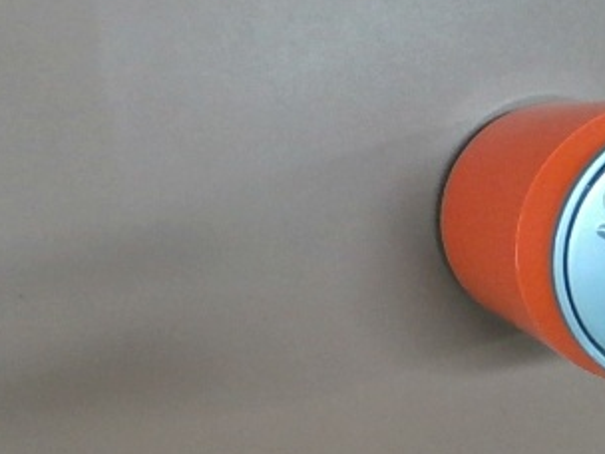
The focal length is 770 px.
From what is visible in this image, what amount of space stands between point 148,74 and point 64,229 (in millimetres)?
146

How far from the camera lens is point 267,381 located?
66.3 cm

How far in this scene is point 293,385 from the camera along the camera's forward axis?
666 millimetres

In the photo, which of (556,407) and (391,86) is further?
(556,407)

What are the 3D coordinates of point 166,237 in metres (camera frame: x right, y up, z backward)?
(-0.114, -0.009, -0.637)

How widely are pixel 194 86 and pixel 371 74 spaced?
144 millimetres

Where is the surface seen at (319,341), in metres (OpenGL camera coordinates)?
(0.013, -0.098, -0.663)

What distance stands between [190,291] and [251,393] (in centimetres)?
10.4

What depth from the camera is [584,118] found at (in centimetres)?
50.0

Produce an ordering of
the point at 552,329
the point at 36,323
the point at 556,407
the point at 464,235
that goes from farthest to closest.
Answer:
the point at 556,407
the point at 36,323
the point at 464,235
the point at 552,329

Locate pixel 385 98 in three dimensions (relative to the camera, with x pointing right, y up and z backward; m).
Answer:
(0.066, 0.105, -0.639)

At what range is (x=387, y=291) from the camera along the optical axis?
2.174 ft

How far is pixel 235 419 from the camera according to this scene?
2.182 feet

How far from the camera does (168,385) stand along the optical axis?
655 mm

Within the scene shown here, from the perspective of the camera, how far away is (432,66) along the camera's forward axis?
0.639m

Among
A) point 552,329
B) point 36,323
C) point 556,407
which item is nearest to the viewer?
point 552,329

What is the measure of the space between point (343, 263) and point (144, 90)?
21.9cm

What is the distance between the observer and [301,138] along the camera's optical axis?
636mm

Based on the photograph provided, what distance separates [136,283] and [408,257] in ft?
0.756

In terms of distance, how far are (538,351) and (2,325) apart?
1.507ft

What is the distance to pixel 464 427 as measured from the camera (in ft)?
2.255

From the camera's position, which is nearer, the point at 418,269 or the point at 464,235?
the point at 464,235

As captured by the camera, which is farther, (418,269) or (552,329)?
(418,269)
